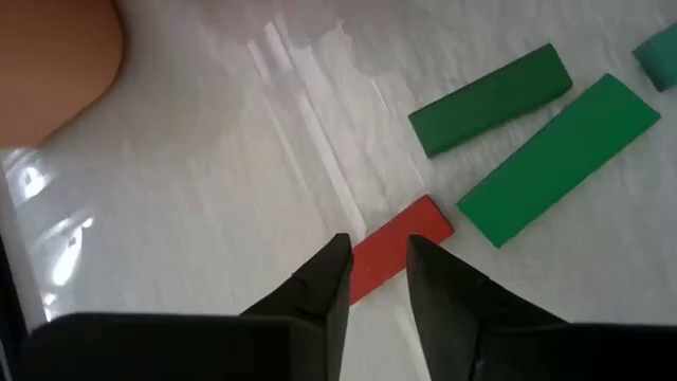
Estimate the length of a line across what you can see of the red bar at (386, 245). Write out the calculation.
True size ≈ 2.5 cm
Endpoints: (376, 230), (404, 269)
Size in the image = √((404 - 376)² + (269 - 230)²) = 48 px
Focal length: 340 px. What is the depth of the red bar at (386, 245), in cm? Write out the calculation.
Distance = focal length · true size / size in the image = 340 · 2.5 / 48 = 17.7 cm
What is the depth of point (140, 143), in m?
0.26
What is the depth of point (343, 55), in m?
0.21
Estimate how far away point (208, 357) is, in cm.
3.7
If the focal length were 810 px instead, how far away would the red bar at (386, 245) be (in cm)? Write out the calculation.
Distance = focal length · true size / size in the image = 810 · 2.5 / 48 = 42.2 cm
